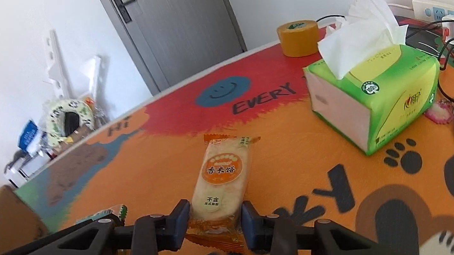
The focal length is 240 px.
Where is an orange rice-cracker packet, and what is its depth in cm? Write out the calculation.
Pixel: (222, 180)
Edges: (195, 186), (244, 194)
Size in pixels = sqrt((244 - 195)^2 + (194 - 186)^2) = 50 px
True size ≈ 3.1 cm
Distance from the camera = focal length * true size / size in pixels = 240 * 3.1 / 50 = 14.9 cm
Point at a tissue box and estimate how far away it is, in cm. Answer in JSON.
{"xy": [378, 99], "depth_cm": 14.6}
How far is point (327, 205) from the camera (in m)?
0.167
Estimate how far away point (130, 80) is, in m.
1.696
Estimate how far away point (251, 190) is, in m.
0.209
